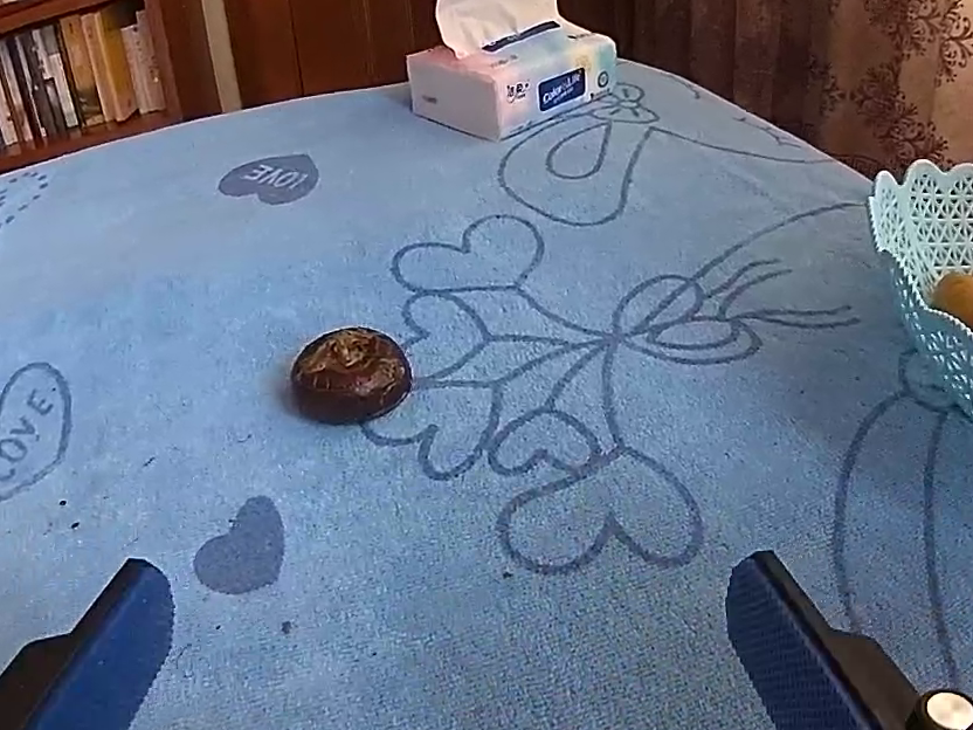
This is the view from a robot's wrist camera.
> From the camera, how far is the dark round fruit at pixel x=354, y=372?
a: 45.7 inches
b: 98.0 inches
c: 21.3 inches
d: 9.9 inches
d
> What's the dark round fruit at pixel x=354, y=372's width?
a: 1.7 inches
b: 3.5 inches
a
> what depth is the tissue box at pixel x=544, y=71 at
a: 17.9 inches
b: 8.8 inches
a
